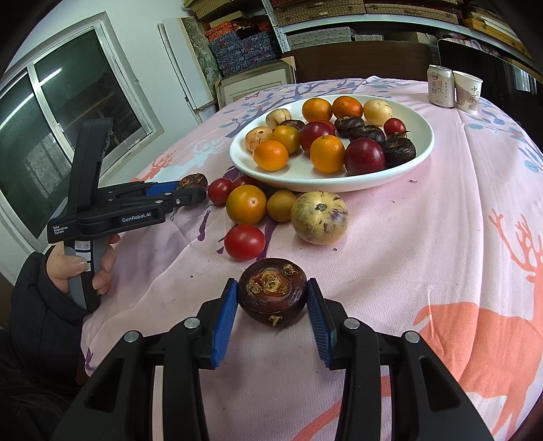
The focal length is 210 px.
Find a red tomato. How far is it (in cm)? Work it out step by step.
Position in the image: (244, 241)
Opposite edges: (224, 242), (265, 242)
Apparent size = 265 − 224 = 41 px
Physical size ≈ 3.3 cm
Depth = focal length × physical size / apparent size = 210 × 3.3 / 41 = 16.9 cm
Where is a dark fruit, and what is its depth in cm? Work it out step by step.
Position in the image: (272, 291)
Opposite edges: (241, 275), (303, 306)
Apparent size = √((303 − 241)² + (306 − 275)²) = 69 px
Physical size ≈ 3.9 cm
Depth = focal length × physical size / apparent size = 210 × 3.9 / 69 = 11.9 cm
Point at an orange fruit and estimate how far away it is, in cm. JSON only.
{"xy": [326, 156], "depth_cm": 18.2}
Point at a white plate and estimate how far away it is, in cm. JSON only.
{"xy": [295, 172], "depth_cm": 21.9}
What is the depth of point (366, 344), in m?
0.062
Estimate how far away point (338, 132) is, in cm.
24.2
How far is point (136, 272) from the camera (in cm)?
20.2
